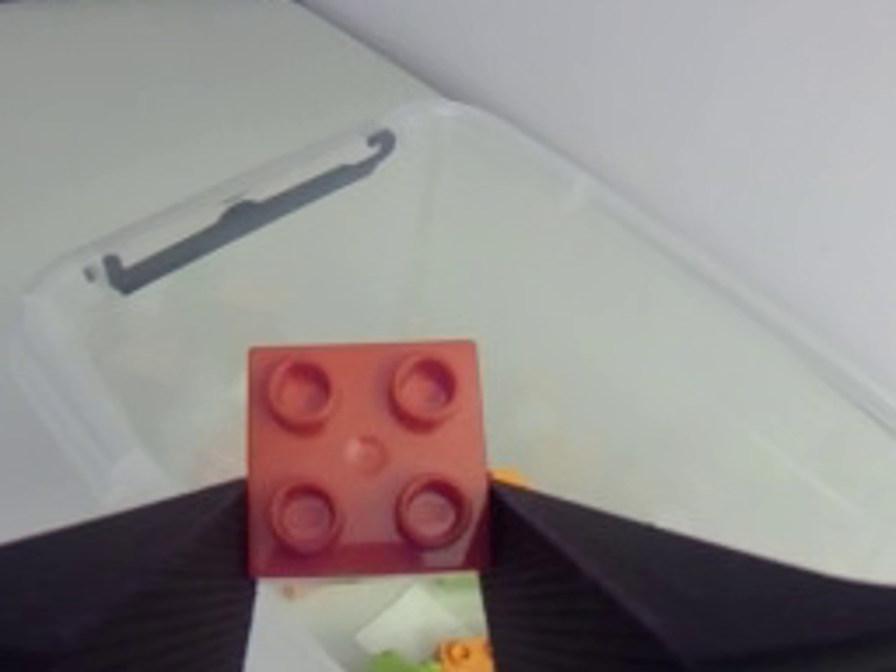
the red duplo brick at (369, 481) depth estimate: 9.7 cm
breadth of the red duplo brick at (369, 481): 3.0 cm
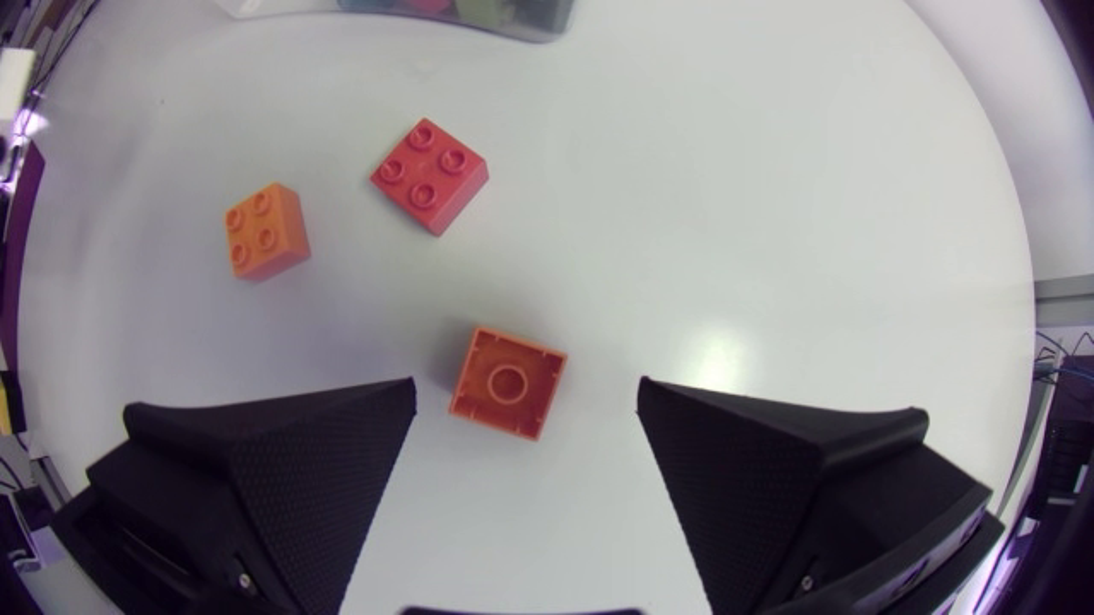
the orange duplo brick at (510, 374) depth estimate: 12.6 cm
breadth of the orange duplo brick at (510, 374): 3.0 cm
